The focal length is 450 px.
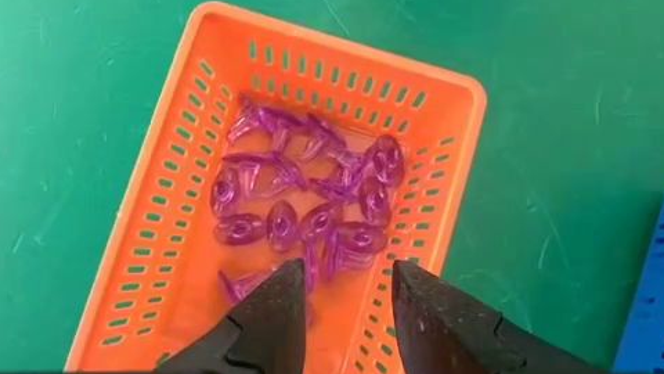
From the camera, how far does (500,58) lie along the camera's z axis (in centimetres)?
23.0

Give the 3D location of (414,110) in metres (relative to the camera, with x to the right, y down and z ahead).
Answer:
(0.034, -0.032, 0.190)

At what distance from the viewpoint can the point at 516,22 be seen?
0.233 meters

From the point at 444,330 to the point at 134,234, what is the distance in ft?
0.408

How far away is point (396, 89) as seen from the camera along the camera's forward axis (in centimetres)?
18.0

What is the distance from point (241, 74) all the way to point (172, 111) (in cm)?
4.8

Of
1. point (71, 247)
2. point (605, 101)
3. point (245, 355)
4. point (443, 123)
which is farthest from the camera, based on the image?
point (605, 101)

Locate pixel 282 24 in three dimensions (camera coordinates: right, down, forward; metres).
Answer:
(-0.018, -0.060, 0.166)

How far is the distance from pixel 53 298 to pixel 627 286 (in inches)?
10.81

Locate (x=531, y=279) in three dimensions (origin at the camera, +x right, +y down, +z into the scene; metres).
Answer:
(0.095, 0.044, 0.217)

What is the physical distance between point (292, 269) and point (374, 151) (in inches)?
4.96

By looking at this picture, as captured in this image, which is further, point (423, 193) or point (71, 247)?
point (71, 247)

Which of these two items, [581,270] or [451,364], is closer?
[451,364]

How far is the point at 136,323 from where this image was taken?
17.7cm

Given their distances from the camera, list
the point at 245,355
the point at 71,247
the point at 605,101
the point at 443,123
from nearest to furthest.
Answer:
the point at 245,355 → the point at 443,123 → the point at 71,247 → the point at 605,101

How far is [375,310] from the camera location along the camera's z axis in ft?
0.634

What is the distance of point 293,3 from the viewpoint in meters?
0.228

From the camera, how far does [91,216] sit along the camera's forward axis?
209mm

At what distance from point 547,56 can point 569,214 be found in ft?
0.261

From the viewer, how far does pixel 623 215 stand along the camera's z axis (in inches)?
8.80

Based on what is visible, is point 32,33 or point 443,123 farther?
point 32,33

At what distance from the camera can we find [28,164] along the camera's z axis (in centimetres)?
21.0

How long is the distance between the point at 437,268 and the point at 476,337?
91mm
